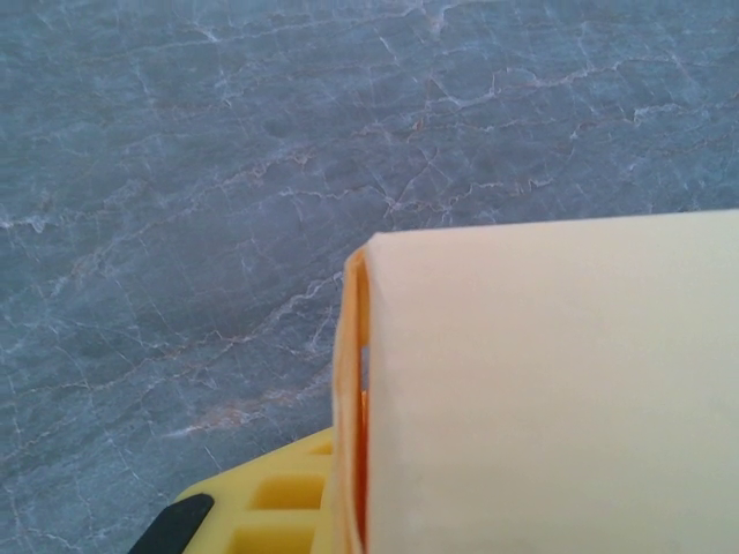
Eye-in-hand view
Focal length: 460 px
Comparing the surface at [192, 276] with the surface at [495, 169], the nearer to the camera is the surface at [192, 276].
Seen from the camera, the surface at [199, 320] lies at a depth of 8 inches.
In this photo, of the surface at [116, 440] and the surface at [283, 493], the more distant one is the surface at [116, 440].
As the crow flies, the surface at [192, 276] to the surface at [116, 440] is 3 inches.
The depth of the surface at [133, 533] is 7 inches.
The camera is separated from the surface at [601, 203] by 10 inches.
